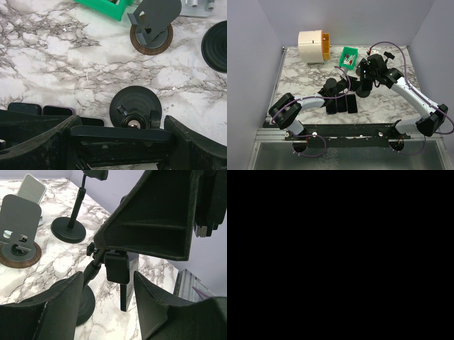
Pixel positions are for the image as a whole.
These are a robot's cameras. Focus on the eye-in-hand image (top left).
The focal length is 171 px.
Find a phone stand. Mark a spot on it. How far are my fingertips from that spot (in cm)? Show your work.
Where the fingertips would meet: at (122, 120), depth ≈ 14.9 cm
Phone stand: at (135, 106), depth ≈ 36.3 cm
Forward = object depth − fingertip depth = 36.3 − 14.9 = 21.4 cm
Right of the fingertips ≈ 1.7 cm
Down from the fingertips ≈ 0.0 cm
Straight-line distance = √(forward² + right² + down²) = √(21.4² + 1.7² + 0.0²) = 21.5 cm
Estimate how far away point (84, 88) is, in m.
0.382
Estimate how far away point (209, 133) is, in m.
0.367
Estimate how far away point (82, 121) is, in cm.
37.1
